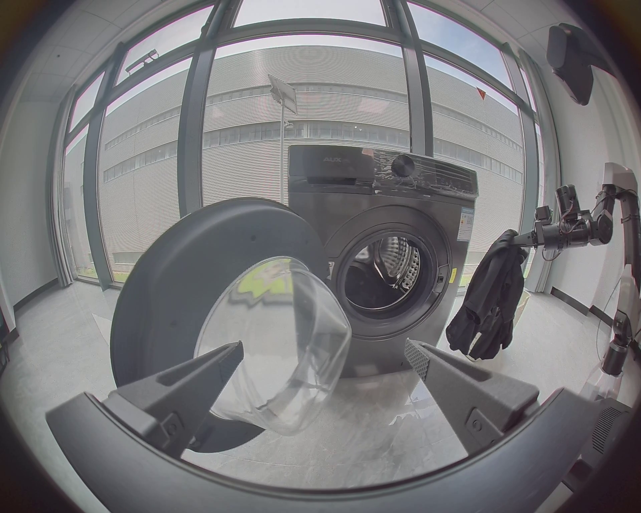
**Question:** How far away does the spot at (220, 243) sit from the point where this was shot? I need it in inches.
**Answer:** ~6.6 inches

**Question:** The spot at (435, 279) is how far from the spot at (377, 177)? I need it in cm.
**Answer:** ~38.2 centimeters

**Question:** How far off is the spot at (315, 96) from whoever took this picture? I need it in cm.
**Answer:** ~84.9 centimeters

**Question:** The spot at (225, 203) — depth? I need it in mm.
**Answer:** ~182 millimeters

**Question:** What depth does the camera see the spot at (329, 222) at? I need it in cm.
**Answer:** ~44.3 centimeters

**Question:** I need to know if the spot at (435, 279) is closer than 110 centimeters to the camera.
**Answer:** yes

